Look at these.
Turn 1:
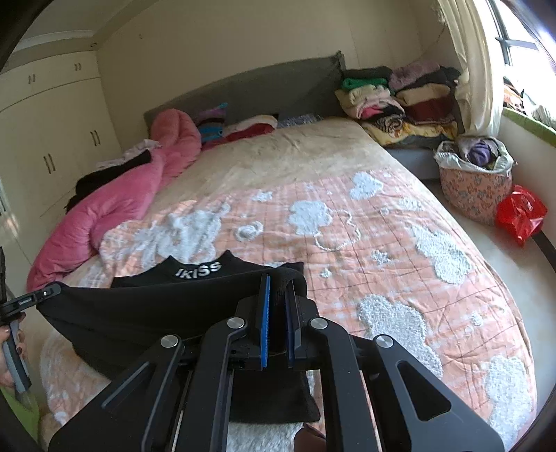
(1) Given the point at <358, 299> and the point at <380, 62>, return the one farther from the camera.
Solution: The point at <380, 62>.
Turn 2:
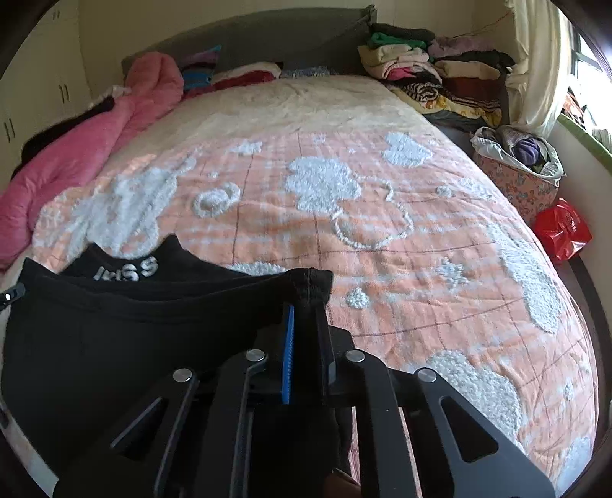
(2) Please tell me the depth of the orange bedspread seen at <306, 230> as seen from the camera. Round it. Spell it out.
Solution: Twenty-two centimetres.
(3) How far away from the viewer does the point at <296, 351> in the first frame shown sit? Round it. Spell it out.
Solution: Seven centimetres.
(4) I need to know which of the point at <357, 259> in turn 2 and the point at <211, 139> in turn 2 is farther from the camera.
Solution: The point at <211, 139> in turn 2.
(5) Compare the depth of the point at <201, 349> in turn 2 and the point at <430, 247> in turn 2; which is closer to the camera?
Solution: The point at <201, 349> in turn 2.
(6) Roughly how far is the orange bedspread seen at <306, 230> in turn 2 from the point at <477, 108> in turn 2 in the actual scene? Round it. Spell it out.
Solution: One hundred forty-eight centimetres.
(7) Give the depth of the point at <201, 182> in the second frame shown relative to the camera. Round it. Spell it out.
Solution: Thirty-one centimetres.
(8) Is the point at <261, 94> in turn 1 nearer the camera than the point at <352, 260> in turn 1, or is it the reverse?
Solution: The point at <352, 260> in turn 1.
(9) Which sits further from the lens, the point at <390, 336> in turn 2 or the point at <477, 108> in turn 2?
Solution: The point at <477, 108> in turn 2.
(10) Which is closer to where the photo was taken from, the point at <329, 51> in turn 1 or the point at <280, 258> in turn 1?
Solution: The point at <280, 258> in turn 1.
